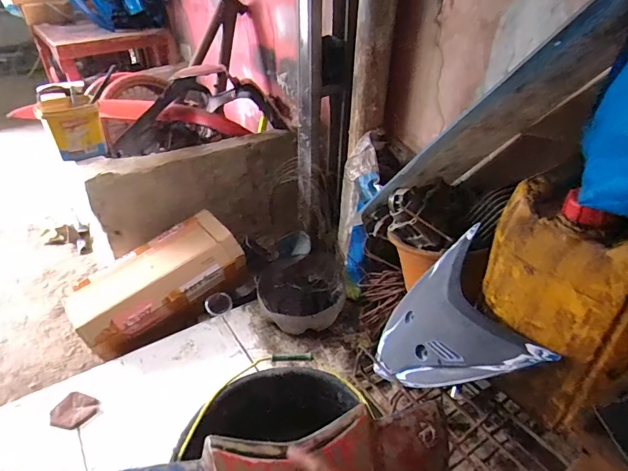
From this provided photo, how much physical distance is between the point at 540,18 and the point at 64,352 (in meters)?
1.481

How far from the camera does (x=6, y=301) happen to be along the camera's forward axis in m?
1.476

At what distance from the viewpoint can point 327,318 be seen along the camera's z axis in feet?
3.746

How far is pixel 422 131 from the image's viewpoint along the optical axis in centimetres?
105.9

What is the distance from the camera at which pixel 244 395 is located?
72.2 centimetres

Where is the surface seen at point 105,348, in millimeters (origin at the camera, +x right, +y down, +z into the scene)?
(-545, 295, 1090)

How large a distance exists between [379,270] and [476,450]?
0.473 metres

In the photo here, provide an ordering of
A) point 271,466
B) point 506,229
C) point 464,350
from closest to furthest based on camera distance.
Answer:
point 271,466, point 506,229, point 464,350

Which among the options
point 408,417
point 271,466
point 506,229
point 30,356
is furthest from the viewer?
point 30,356

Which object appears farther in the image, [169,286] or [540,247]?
[169,286]

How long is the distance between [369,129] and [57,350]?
114.4 cm

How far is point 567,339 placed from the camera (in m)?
0.602

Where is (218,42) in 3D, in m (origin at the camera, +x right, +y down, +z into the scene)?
(-0.364, -0.735, 1.584)

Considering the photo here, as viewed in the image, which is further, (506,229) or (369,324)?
(369,324)

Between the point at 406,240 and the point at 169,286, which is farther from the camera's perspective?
the point at 169,286

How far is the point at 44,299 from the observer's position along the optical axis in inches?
57.26

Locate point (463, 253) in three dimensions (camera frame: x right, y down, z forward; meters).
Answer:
(0.271, 0.033, 0.758)

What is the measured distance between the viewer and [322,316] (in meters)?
1.139

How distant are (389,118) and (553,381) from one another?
28.27 inches

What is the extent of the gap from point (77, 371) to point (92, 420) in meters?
0.293

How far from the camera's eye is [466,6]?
2.763 ft

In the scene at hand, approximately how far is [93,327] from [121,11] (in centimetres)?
195.3

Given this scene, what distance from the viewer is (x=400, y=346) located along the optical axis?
0.814 metres
